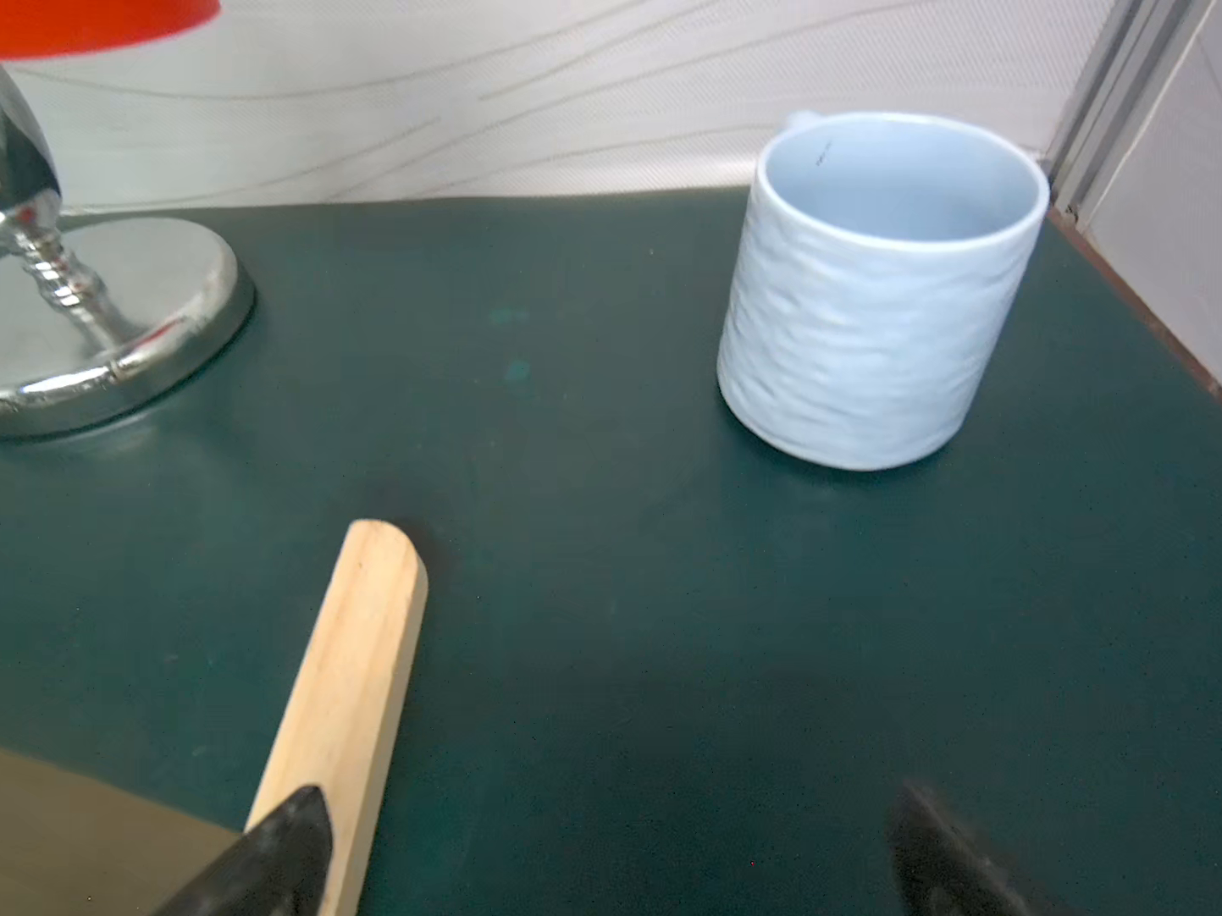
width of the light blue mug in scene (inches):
4
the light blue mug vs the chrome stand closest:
light blue mug
